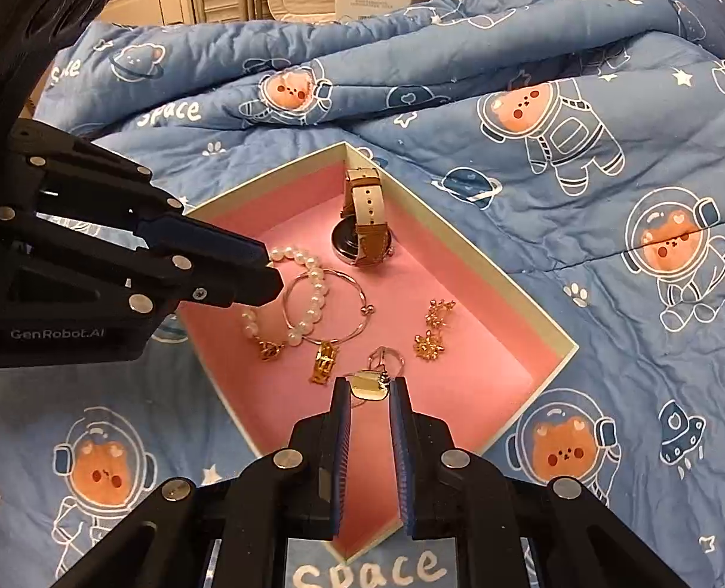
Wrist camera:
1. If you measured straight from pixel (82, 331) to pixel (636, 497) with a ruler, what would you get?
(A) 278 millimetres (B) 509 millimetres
(A) 278 millimetres
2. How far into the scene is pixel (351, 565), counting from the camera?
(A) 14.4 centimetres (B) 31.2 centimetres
(A) 14.4 centimetres
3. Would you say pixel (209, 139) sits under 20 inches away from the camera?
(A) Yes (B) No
(A) Yes
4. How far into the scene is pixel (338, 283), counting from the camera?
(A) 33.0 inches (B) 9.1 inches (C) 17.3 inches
(B) 9.1 inches
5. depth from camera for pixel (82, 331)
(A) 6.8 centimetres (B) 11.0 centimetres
(A) 6.8 centimetres
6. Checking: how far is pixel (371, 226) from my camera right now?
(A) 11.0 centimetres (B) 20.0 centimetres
(B) 20.0 centimetres
